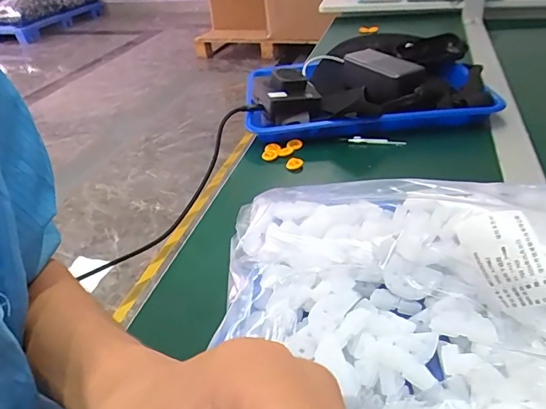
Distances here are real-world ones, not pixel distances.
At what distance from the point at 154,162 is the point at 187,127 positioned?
435mm

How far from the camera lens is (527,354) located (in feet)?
0.850

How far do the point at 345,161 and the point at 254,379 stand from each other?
0.480 metres

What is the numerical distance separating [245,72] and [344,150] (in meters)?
2.425

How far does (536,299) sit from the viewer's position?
0.811 ft

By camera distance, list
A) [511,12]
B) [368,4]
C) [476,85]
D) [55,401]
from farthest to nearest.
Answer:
1. [368,4]
2. [511,12]
3. [476,85]
4. [55,401]

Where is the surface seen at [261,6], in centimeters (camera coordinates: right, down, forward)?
(-6.5, -116.0, 261.4)

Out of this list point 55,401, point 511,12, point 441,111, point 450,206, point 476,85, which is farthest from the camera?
point 511,12

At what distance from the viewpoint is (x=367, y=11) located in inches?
40.68

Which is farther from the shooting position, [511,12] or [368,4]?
[368,4]

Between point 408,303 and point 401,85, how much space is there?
0.345 m

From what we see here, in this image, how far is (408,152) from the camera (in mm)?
555

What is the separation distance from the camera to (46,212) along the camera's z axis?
277 mm

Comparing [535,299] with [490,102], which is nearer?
[535,299]

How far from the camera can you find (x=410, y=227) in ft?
1.181

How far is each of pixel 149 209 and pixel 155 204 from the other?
28mm

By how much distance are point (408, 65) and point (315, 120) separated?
0.164 m

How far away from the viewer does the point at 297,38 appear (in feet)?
8.923

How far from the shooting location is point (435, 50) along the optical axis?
2.243 ft

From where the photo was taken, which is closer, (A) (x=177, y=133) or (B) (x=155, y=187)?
(B) (x=155, y=187)

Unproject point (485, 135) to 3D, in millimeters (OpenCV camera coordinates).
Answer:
(256, -83, 538)

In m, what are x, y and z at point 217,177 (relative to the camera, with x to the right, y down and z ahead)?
(-0.239, -0.114, 1.908)

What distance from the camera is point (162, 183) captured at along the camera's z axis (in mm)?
1841
